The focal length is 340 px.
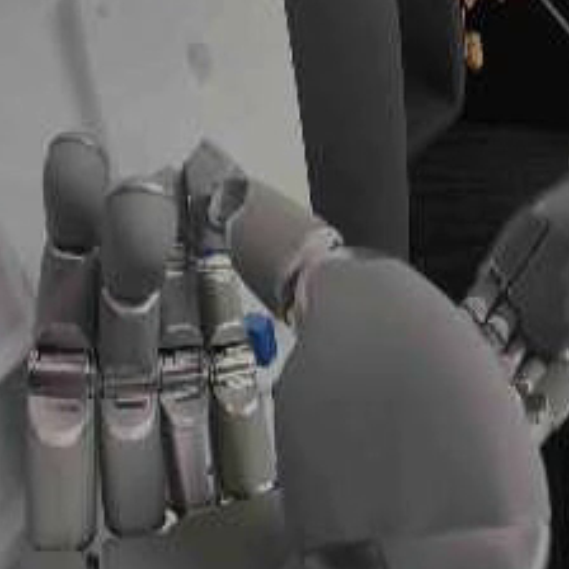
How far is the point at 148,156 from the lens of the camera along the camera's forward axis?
133 mm

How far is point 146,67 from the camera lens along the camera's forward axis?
0.414ft

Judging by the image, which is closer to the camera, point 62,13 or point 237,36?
point 62,13

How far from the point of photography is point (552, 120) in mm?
2307

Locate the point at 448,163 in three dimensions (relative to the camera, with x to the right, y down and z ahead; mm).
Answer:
(1096, -649, 2100)

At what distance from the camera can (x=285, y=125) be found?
0.233m

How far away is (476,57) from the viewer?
5.694ft

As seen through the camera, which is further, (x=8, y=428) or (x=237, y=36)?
(x=237, y=36)

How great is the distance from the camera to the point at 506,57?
7.742ft

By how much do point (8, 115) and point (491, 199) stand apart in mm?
2033

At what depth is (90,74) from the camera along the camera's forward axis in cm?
10.6

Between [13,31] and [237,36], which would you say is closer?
[13,31]

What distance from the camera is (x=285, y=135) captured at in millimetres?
234

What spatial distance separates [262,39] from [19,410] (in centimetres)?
20.6

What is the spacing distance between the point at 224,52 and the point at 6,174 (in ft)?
0.402

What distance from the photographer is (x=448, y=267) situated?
4.381 ft

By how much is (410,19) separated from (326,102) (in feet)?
3.995

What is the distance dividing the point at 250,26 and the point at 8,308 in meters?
0.176

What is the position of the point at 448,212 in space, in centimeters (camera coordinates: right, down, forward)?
(84.5, -30.1, 164.6)

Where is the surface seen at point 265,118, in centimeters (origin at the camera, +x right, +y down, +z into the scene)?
(-1.2, -8.5, 20.8)

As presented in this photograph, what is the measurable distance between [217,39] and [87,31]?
75mm
